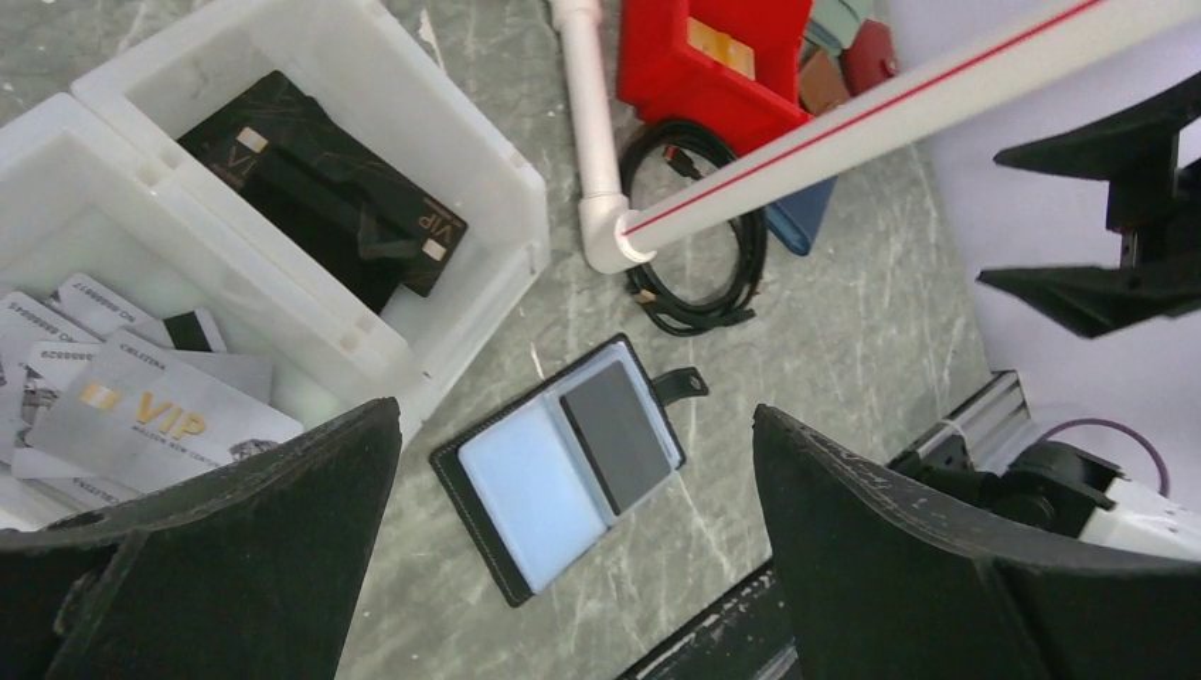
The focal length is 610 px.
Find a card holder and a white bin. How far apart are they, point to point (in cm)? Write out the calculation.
Card holder: pixel (568, 456), depth ≈ 37.5 cm
White bin: pixel (339, 46), depth ≈ 28.8 cm
Offset in the image plane ≈ 23.5 cm
Depth offset = 37.5 − 28.8 = 8.7 cm
Distance = √(offset in the image plane² + depth offset²) = √(23.5² + 8.7²) = 25.1 cm
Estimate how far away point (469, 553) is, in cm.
34.2
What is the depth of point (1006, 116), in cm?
70.8
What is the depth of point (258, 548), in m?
0.088
